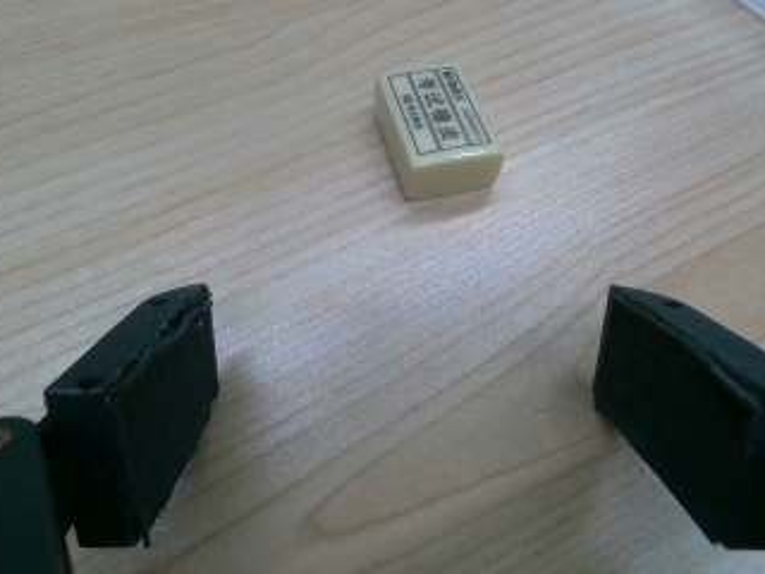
> The small cream eraser width?
Approx. 0.024 meters.
> Work out how far the small cream eraser is from the camera's viewpoint.
Approx. 0.118 meters.
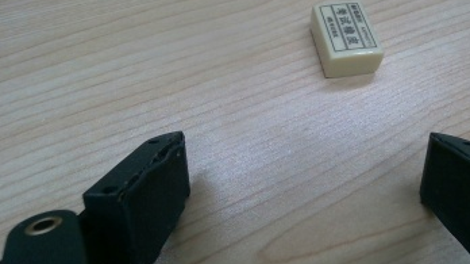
> Work out how far the small cream eraser is from the camera's viewpoint.
Approx. 0.118 meters.
